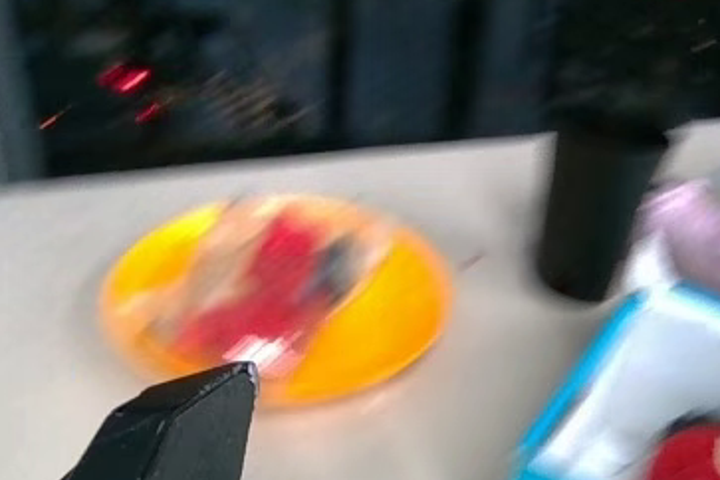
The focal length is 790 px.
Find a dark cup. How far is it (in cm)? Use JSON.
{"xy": [578, 262], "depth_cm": 44.6}
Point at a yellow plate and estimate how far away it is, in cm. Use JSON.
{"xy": [387, 322], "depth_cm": 42.0}
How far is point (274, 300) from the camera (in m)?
0.384
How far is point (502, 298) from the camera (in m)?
0.471
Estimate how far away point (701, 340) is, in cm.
32.0
